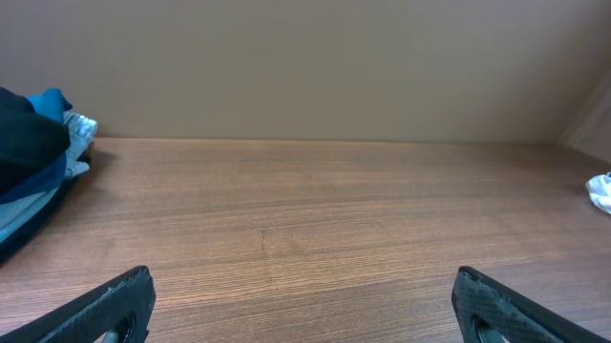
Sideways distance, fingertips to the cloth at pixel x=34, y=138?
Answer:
left 286 millimetres
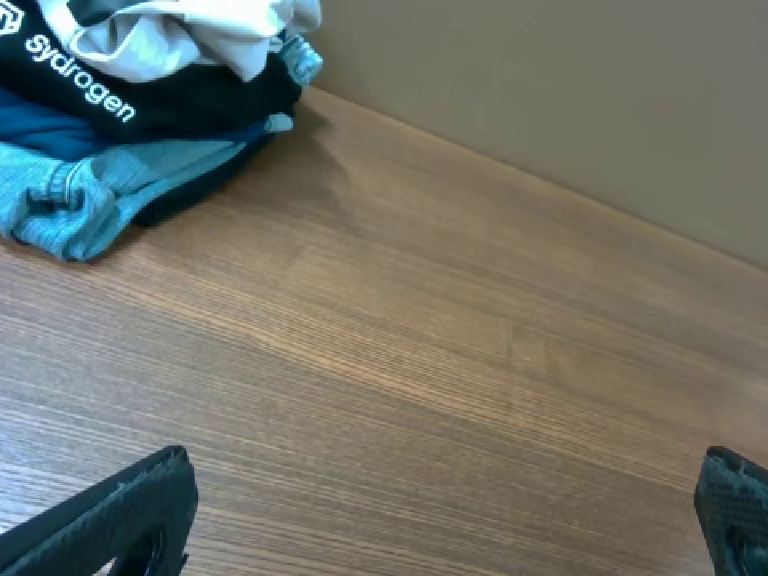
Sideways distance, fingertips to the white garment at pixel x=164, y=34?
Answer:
left 160 millimetres
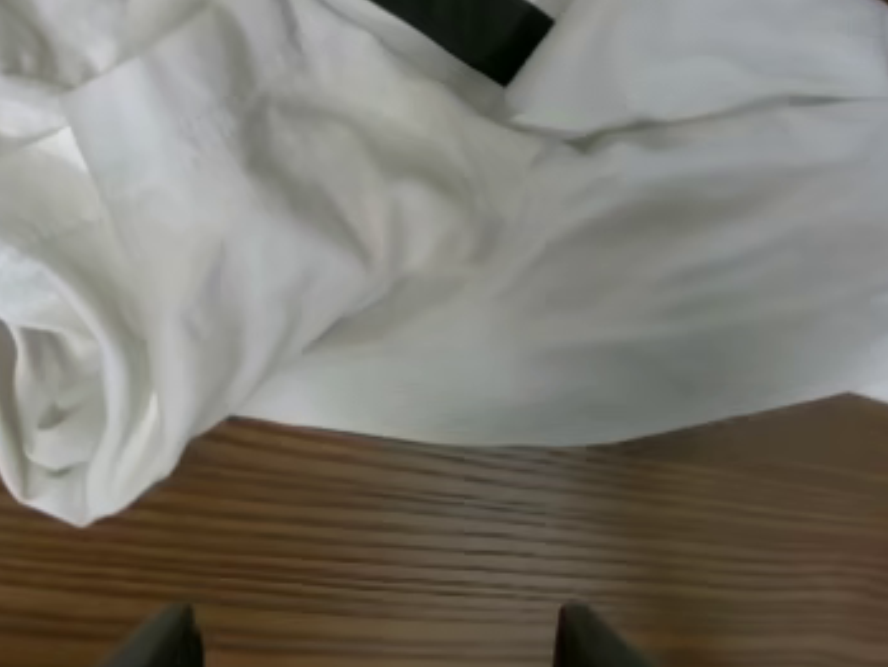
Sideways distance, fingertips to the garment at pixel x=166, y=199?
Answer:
left 43 millimetres
